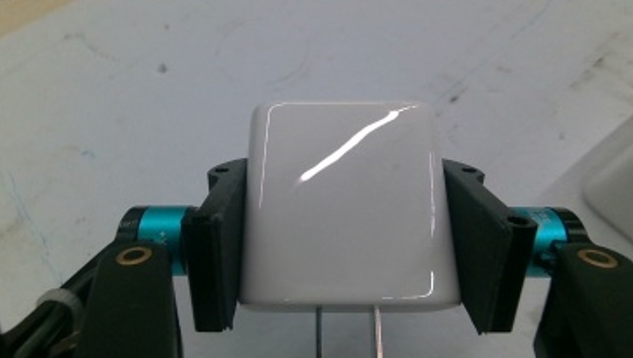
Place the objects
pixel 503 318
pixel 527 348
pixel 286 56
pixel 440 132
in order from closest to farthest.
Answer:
pixel 503 318
pixel 527 348
pixel 440 132
pixel 286 56

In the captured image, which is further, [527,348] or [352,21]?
[352,21]

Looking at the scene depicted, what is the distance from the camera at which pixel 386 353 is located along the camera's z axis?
0.132 meters

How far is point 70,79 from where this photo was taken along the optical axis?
0.203 metres

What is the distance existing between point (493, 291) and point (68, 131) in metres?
0.201

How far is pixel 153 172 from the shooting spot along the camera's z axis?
6.76 inches

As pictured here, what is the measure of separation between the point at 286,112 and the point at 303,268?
0.035m

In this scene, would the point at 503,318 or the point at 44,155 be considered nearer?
the point at 503,318

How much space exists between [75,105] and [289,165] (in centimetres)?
17.0

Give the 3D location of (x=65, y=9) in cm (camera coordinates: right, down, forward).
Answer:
(-15.6, -10.5, 23.0)

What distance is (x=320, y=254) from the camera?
0.072 meters

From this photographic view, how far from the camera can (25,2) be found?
23.6cm

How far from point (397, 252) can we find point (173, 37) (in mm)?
195

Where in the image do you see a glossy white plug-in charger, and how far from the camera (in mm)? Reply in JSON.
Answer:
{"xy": [339, 205], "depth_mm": 75}

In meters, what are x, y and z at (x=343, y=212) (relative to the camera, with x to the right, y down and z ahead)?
(0.005, 0.007, 0.074)

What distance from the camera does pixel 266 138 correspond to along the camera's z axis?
0.271 ft

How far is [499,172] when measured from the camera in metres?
0.162

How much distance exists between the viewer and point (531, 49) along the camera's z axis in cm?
19.3
